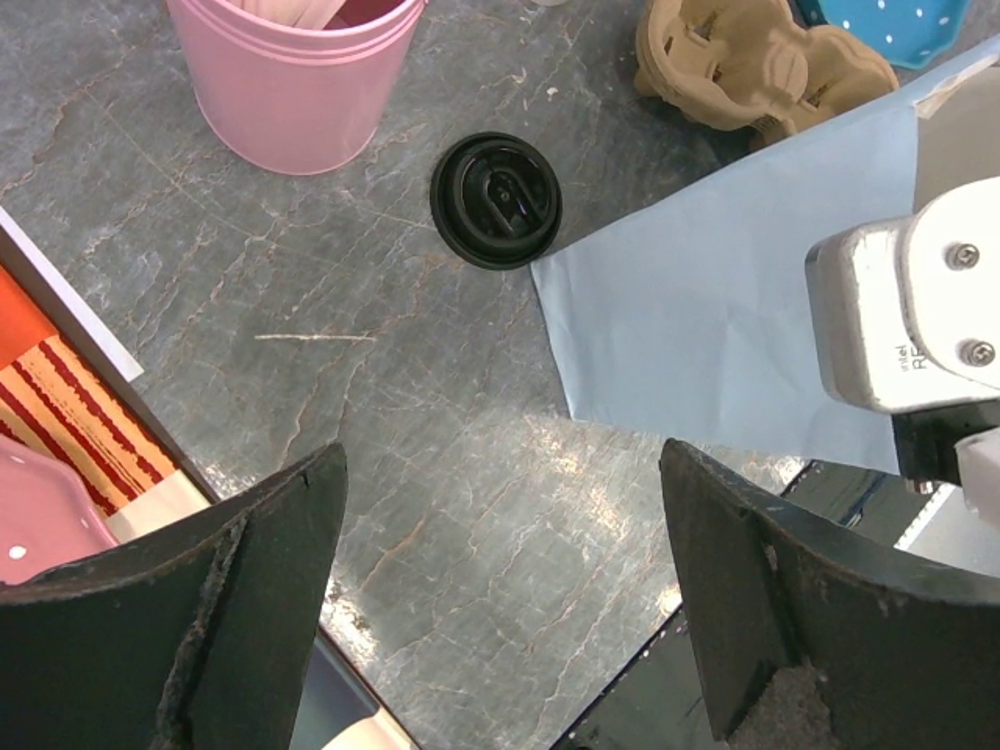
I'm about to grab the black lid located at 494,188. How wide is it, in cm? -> Around 8.3 cm.
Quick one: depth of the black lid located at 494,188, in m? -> Around 0.388 m.
